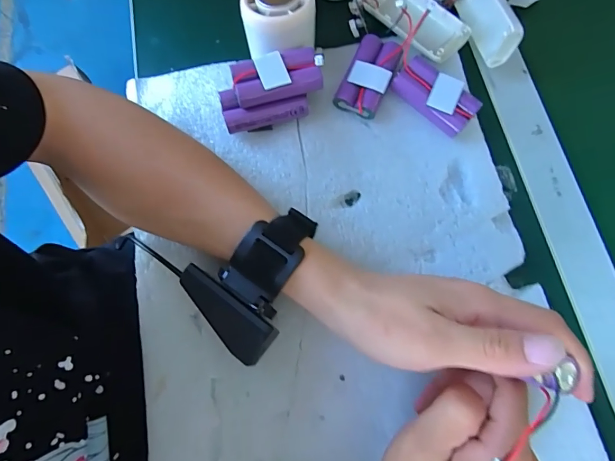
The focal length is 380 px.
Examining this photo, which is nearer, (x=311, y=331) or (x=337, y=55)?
(x=311, y=331)

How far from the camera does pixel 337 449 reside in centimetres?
25.3

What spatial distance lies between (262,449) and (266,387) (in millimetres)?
35

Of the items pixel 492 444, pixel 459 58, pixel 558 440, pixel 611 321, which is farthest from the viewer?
pixel 459 58

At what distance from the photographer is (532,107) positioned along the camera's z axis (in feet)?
1.064

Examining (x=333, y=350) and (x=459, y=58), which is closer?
(x=333, y=350)

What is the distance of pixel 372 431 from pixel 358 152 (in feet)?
0.643

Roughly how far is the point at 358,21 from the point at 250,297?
0.242 meters

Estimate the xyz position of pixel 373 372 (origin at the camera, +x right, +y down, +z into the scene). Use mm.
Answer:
(44, 94, 267)

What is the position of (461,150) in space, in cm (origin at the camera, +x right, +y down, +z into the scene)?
(12.3, -6.5, 30.3)

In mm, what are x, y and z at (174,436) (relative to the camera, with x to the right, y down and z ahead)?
(-84, 130, 255)

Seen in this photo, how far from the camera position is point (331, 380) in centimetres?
26.7

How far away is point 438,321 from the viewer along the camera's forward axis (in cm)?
19.3

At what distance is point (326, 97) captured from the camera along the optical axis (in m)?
0.310

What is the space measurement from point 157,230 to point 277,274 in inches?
3.72

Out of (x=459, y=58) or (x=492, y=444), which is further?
(x=459, y=58)

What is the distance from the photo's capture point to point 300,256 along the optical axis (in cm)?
22.4

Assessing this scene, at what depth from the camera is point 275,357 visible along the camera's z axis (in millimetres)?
268

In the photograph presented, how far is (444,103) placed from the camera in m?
0.288

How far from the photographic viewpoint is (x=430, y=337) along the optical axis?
18.7 centimetres

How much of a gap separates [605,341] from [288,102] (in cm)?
28.5

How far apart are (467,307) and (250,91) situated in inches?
7.99

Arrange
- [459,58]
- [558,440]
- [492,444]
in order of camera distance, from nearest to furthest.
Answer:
[492,444] < [558,440] < [459,58]
